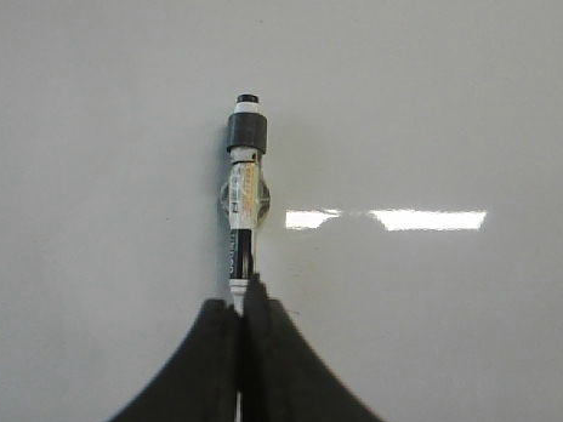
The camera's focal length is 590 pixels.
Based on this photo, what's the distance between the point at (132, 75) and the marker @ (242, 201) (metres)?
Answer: ~0.110 m
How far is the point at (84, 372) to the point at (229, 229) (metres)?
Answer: That's roughly 0.121 m.
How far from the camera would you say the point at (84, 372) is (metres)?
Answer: Depth: 0.348 m.
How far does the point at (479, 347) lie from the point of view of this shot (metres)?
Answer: Somewhere near 0.363 m.
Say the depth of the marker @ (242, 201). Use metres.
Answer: Around 0.341 m.
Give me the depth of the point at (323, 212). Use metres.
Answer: 0.366 m.
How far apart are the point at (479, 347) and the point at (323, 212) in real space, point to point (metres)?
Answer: Approximately 0.121 m.
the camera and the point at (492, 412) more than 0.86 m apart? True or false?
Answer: False
